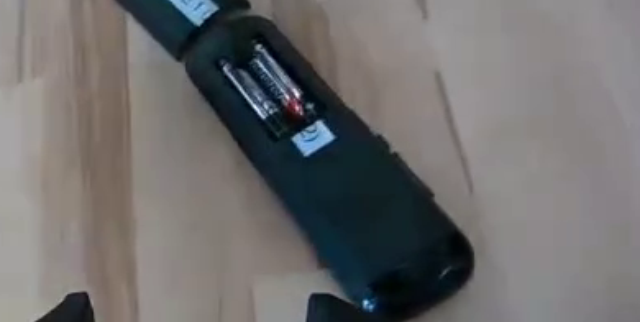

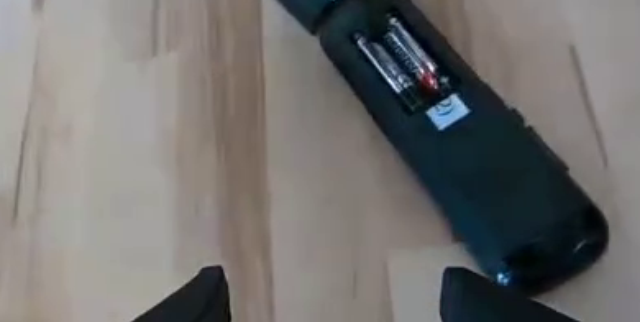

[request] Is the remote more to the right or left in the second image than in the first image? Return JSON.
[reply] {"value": "right"}
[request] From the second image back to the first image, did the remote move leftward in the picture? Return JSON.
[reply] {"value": "yes"}
